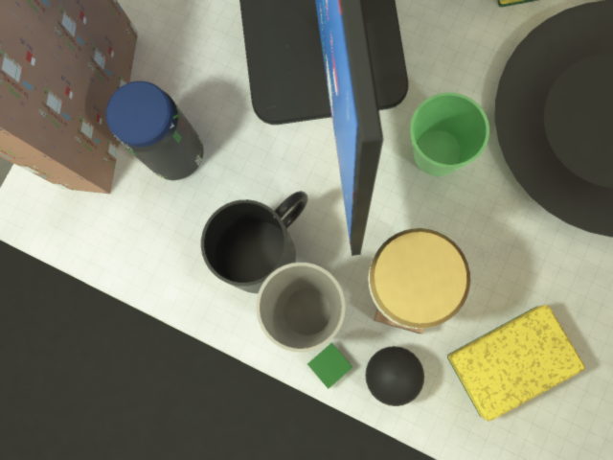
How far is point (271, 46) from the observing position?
0.71 m

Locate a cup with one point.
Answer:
(300,307)

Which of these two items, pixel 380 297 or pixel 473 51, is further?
pixel 473 51

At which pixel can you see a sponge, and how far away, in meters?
(515, 362), 0.617 meters

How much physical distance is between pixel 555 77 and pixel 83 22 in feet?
1.57

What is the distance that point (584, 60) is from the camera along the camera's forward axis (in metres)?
0.69

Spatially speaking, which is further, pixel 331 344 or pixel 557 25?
pixel 557 25

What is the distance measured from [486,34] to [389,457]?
0.90 m

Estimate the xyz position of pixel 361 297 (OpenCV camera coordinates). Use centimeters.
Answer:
(5.7, 7.0, 66.9)

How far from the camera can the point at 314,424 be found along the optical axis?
52.26 inches

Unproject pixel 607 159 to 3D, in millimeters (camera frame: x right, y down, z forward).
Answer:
(313, -73, 673)

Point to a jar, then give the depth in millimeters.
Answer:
[154,130], 569 millimeters

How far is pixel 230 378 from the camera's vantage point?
135.2 centimetres

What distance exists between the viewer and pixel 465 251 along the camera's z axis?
2.198 feet

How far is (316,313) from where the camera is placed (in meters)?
0.67

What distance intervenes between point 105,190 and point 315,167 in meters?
0.22

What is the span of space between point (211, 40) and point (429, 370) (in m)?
0.43

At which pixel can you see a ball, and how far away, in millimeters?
(395, 376), 599 millimeters

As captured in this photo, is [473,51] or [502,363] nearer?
[502,363]

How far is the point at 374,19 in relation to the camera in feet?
2.32

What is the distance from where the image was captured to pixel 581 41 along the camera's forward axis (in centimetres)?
69.0
